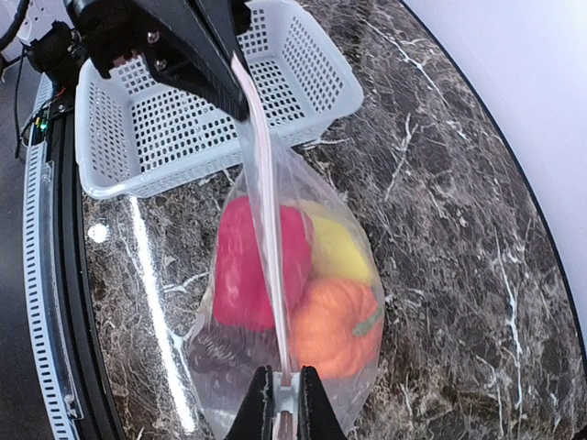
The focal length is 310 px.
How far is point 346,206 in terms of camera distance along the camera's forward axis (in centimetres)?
40.9

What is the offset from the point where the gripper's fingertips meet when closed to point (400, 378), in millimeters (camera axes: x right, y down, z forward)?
(144, 144, 247)

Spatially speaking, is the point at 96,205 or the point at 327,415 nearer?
the point at 327,415

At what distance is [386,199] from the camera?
41.6 cm

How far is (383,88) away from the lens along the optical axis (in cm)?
48.1

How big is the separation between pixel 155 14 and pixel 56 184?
442 millimetres

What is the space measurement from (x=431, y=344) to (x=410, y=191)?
212mm

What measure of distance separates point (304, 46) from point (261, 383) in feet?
1.495

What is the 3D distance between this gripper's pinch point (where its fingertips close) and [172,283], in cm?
31.5

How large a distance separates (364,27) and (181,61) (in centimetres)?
53.8

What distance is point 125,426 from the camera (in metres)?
0.310

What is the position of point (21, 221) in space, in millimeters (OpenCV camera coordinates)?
(-433, 1, 392)

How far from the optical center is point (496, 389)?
1.082 ft

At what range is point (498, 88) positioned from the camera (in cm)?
45.4

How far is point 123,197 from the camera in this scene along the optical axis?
1.345 ft

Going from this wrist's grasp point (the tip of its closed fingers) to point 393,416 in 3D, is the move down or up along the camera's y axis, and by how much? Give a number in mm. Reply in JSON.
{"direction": "down", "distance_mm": 193}

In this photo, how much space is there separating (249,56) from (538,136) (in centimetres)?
51.5

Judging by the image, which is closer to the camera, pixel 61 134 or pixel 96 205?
pixel 96 205

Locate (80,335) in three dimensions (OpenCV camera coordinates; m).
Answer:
(-0.277, 0.156, 0.345)

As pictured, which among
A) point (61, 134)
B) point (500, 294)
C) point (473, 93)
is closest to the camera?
point (500, 294)

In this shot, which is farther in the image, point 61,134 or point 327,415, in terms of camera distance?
point 61,134

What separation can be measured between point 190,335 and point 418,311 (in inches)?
11.35

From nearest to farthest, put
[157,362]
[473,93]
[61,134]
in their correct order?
1. [157,362]
2. [61,134]
3. [473,93]

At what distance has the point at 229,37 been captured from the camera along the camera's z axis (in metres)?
0.116

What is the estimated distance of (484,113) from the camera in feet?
1.561

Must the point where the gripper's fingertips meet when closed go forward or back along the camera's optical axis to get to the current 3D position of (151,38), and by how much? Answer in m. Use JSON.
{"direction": "forward", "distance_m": 0.034}

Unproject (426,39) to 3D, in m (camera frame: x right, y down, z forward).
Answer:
(0.296, -0.377, 0.535)
